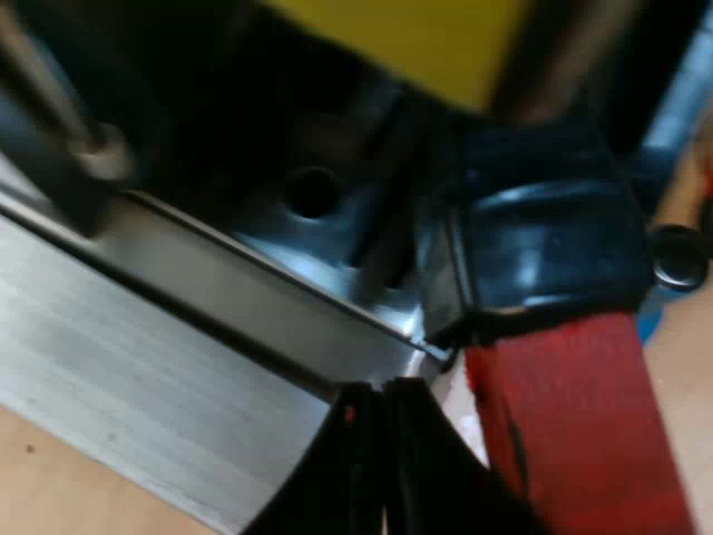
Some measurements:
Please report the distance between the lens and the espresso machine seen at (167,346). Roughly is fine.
22 centimeters, roughly.
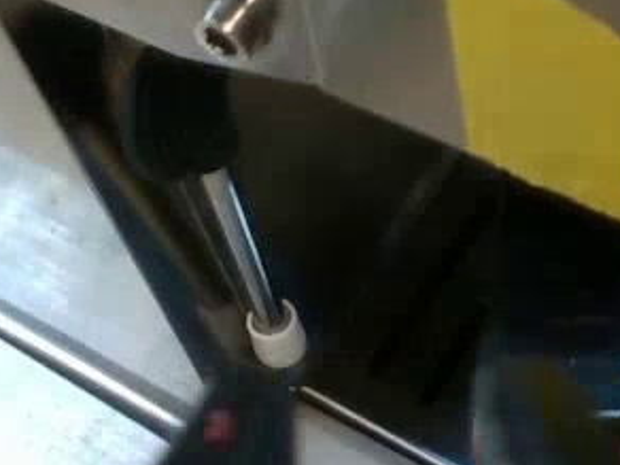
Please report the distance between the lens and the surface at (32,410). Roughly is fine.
36 centimeters, roughly.
